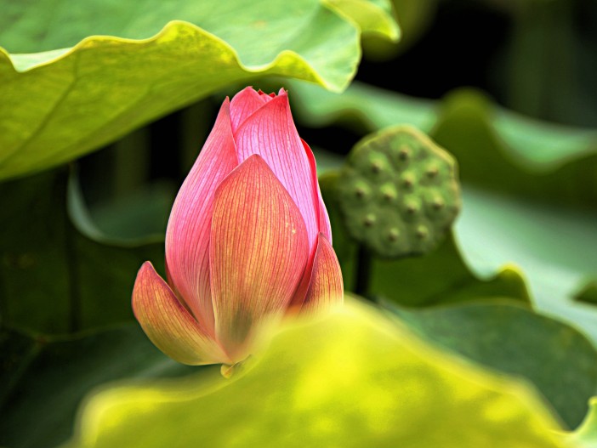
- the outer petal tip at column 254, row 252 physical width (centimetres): 4
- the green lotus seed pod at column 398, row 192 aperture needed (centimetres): 8
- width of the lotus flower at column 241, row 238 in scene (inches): 3
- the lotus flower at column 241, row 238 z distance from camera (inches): 23
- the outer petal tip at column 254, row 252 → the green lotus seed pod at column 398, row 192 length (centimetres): 26
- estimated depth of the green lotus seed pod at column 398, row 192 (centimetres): 85
